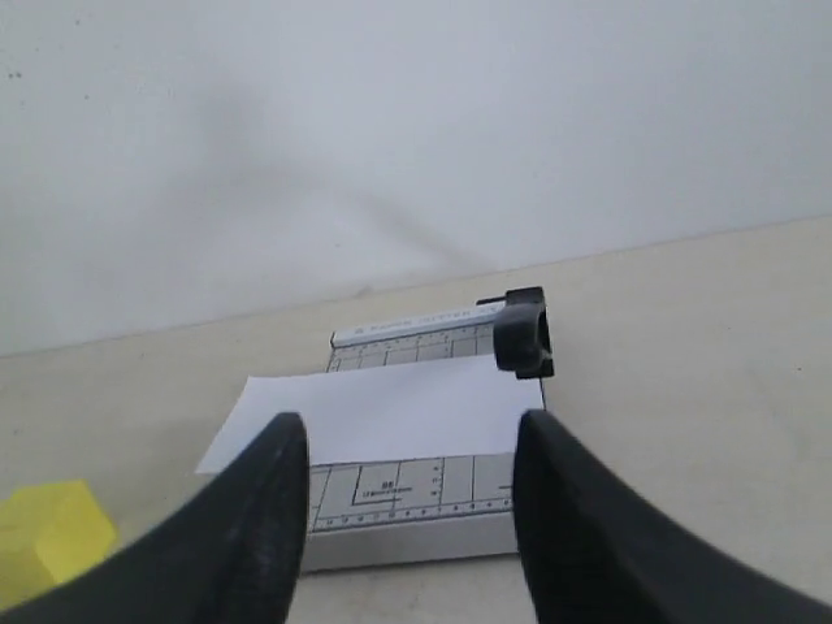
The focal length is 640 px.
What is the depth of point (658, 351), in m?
0.513
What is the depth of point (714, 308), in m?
0.542
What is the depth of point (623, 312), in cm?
57.3
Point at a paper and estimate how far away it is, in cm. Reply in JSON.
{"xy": [440, 408], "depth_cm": 47.3}
